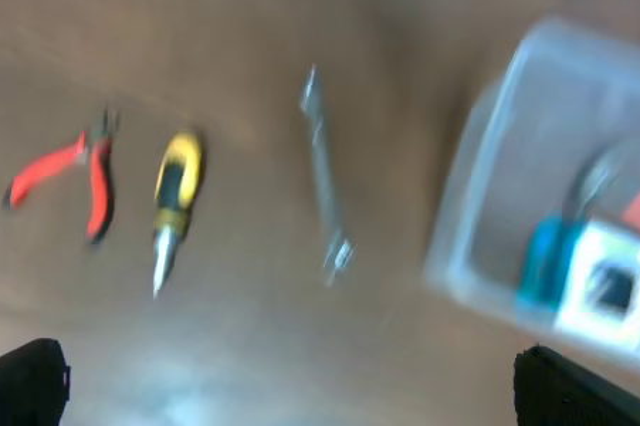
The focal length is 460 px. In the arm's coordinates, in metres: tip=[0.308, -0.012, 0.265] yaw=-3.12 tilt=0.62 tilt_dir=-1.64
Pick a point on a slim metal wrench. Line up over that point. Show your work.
Slim metal wrench: pixel (325, 196)
Where the gripper would land: (266, 303)
Offset right in the image ≈ 0.047 m
Offset up in the image ≈ 0.087 m
Image right, in the arm's axes = (cos(yaw), sin(yaw)) = (cos(-3.12), sin(-3.12)) = (-1.000, -0.022)
Image up, in the arm's axes = (-sin(yaw), cos(yaw)) = (0.022, -1.000)
Move = offset right × image right + offset up × image up = 0.047 × (-1.000, -0.022) + 0.087 × (0.022, -1.000) = (-0.045, -0.088) m
Goal = tip + move = (0.308, -0.012) + (-0.045, -0.088) = (0.263, -0.100) m
Length of the move = √((-0.045)² + (-0.088)²) = 0.099 m
Lined up to begin with (within 0.02 m)? 0.099 ≥ 0.02, so no
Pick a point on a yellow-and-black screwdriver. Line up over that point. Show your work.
Yellow-and-black screwdriver: pixel (173, 183)
Where the gripper would land: (266, 303)
Offset right in the image ≈ -0.073 m
Offset up in the image ≈ 0.090 m
Image right, in the arm's axes = (cos(yaw), sin(yaw)) = (cos(-3.12), sin(-3.12)) = (-1.000, -0.022)
Image up, in the arm's axes = (-sin(yaw), cos(yaw)) = (0.022, -1.000)
Move = offset right × image right + offset up × image up = -0.073 × (-1.000, -0.022) + 0.090 × (0.022, -1.000) = (0.075, -0.088) m
Goal = tip + move = (0.308, -0.012) + (0.075, -0.088) = (0.383, -0.100) m
Length of the move = √(0.075² + (-0.088)²) = 0.116 m
Lined up to begin with (within 0.02 m)? 0.116 ≥ 0.02, so no
